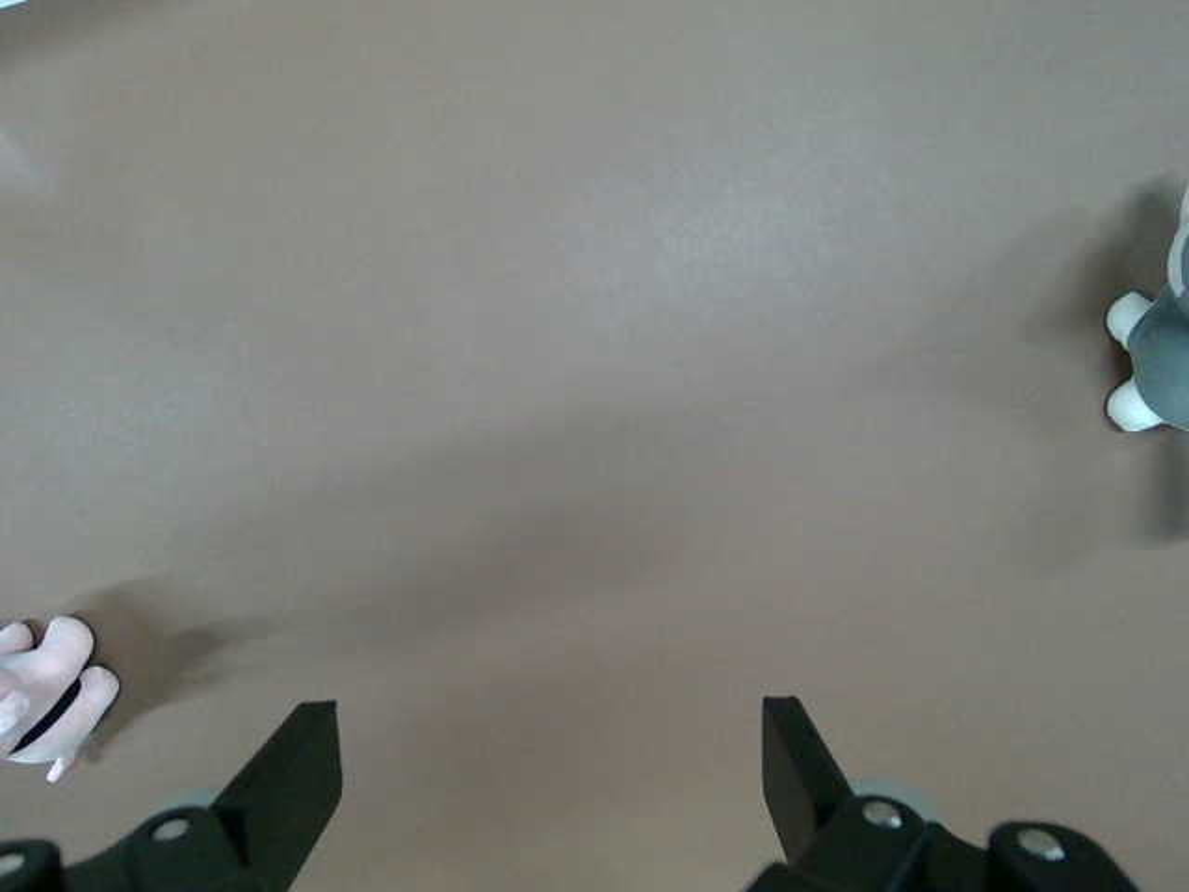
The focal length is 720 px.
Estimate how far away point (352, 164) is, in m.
0.58
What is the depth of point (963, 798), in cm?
66.1
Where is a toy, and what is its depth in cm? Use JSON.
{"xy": [56, 697], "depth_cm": 60.7}
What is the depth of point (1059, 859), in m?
0.09
